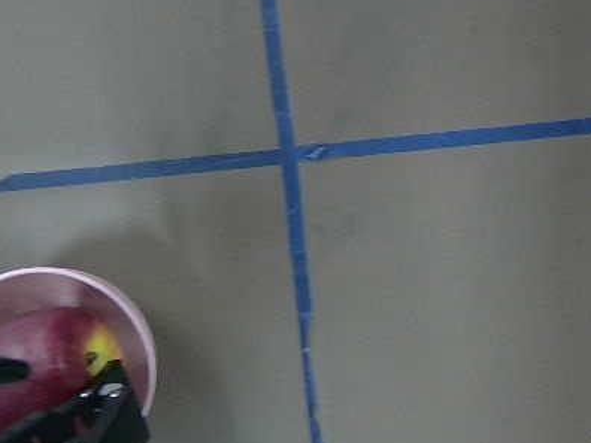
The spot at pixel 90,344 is 66 mm above the work surface.
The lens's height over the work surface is 438 mm.
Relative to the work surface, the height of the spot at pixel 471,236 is 0 mm.
